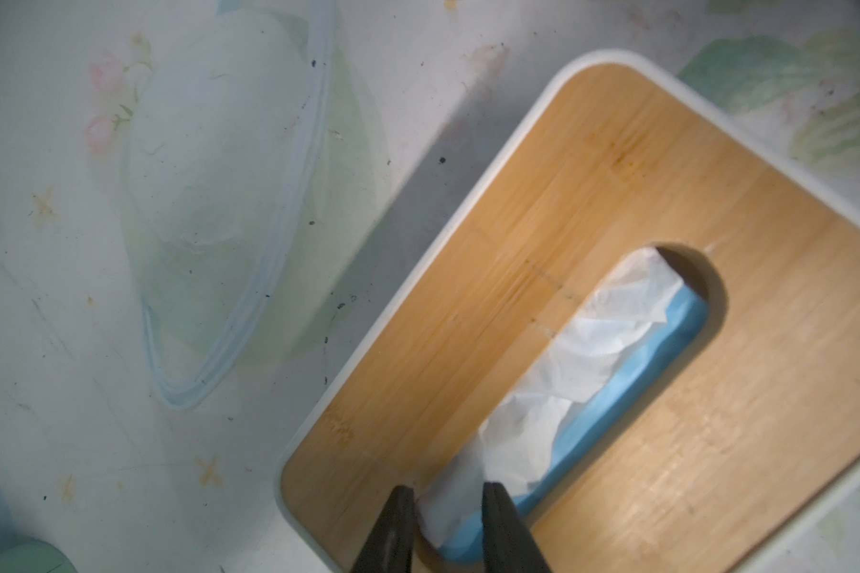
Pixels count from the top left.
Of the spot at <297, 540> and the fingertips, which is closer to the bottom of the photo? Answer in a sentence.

The spot at <297, 540> is closer to the bottom edge than the fingertips.

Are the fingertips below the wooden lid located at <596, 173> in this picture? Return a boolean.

True.

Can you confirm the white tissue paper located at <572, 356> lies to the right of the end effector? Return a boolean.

true

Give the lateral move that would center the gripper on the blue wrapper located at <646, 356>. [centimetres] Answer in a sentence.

Taken left-right from the claw, the blue wrapper located at <646, 356> is located 5.6 cm right.

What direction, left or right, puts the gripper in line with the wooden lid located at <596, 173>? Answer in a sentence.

Relative to the end effector, the wooden lid located at <596, 173> falls on the right.

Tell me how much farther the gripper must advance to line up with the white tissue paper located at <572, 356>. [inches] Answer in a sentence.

Projected onto the approach axis, the distance from the fingertips to the white tissue paper located at <572, 356> comes to 0.6 in.

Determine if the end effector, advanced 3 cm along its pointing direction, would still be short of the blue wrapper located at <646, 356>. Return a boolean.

false

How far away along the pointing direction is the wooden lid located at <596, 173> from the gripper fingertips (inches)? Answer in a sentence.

The gripper's remaining advance to be level with the wooden lid located at <596, 173> is 1.4 in.

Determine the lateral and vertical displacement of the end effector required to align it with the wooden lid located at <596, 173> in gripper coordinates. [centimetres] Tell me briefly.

Move 4.2 cm right and 7.9 cm up.

